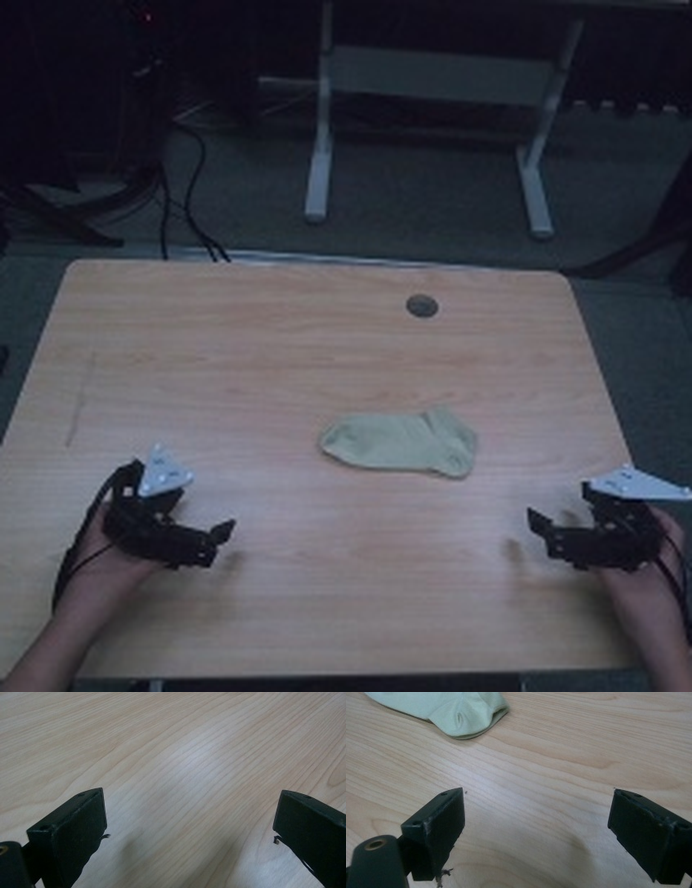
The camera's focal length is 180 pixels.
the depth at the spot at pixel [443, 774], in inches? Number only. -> 6.0
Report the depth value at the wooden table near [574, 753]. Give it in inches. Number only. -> 6.3
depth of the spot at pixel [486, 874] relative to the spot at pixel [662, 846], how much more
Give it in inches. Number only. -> 1.8
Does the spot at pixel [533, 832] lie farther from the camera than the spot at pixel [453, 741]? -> no
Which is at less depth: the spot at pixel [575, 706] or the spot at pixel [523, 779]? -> spot at pixel [523, 779]
